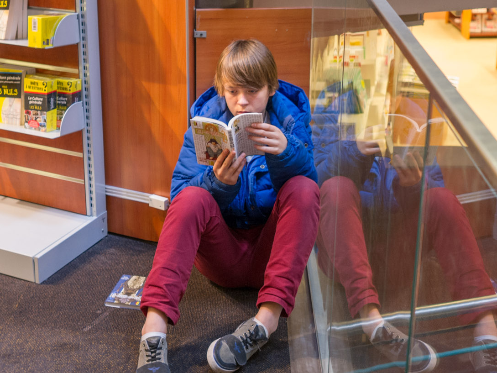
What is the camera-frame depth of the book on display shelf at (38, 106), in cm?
278.1
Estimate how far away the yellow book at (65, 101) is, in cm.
276.6
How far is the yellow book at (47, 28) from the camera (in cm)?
258.8
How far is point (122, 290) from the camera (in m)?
2.56
